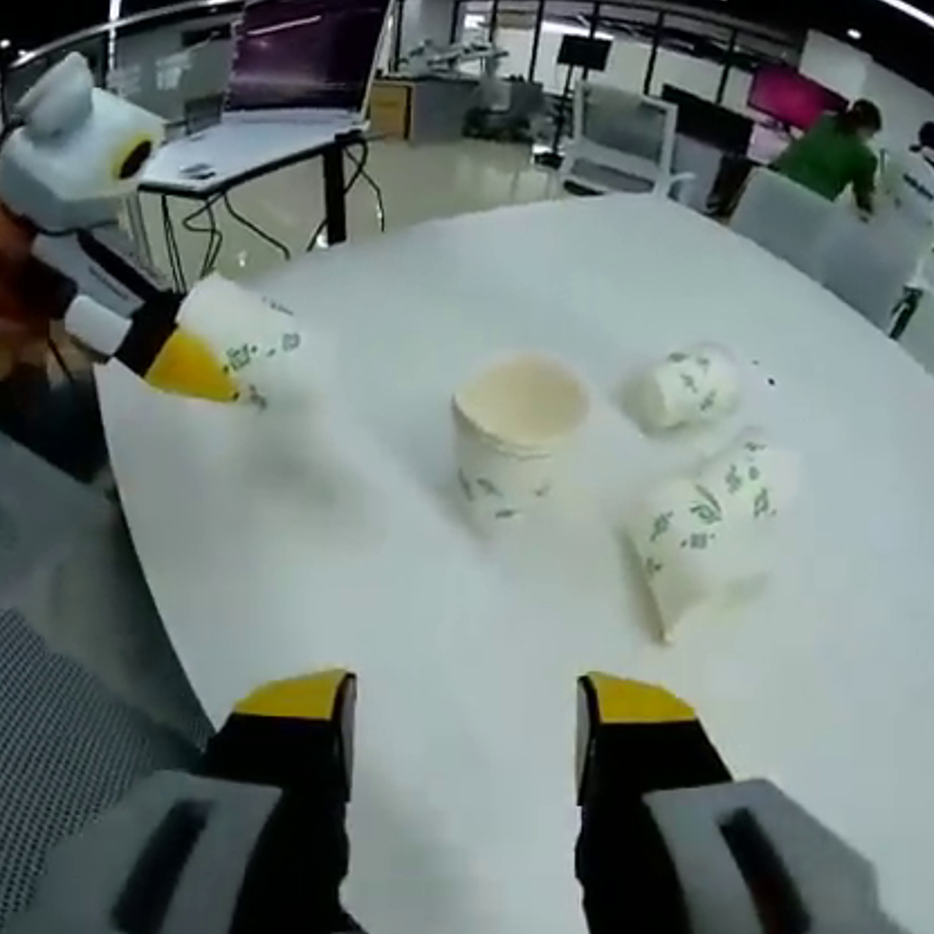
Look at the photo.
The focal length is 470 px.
Hey, how wide's the cup at (x=517, y=411)?
=> around 2.3in
What's the span of the cup at (x=517, y=411) along its longest direction?
=> around 3.3in
